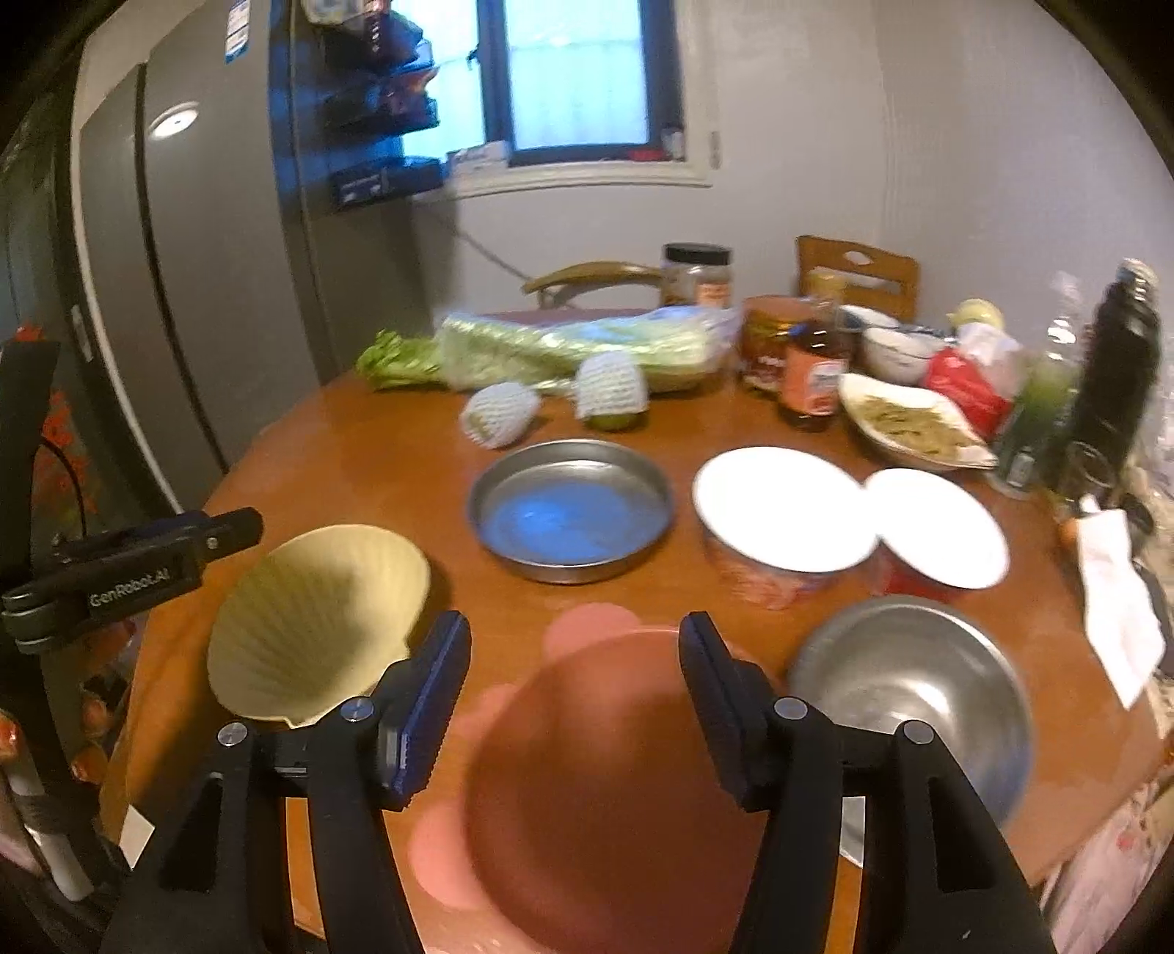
**Question:** Which has the larger distance to the camera, the pale yellow plate located at <312, 627> or the sauce bottle located at <817, 356>?
**Answer:** sauce bottle

**Question:** Is the steel bowl located at <564, 511>'s width under 0.09 meters? True or false?
**Answer:** False

**Question:** Please estimate how far the pale yellow plate located at <312, 627> lies from the steel bowl located at <564, 511>. (in m) Leave out the unit.
**Answer:** 0.187

